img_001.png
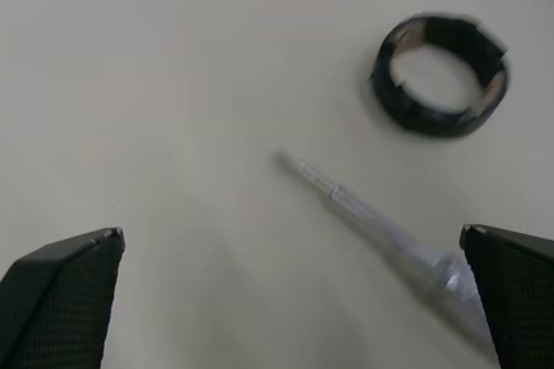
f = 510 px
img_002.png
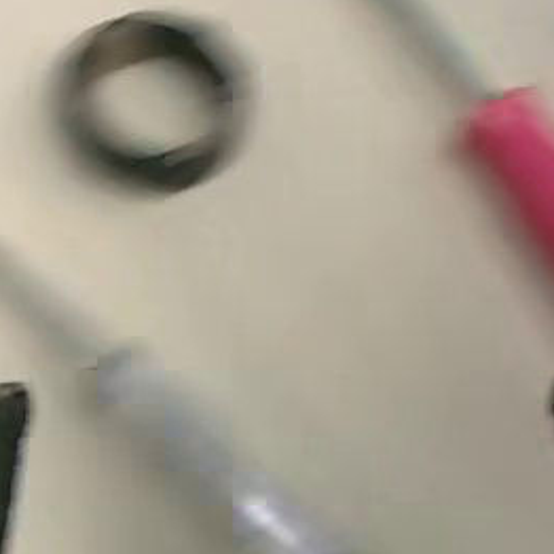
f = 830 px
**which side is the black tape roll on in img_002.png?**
left

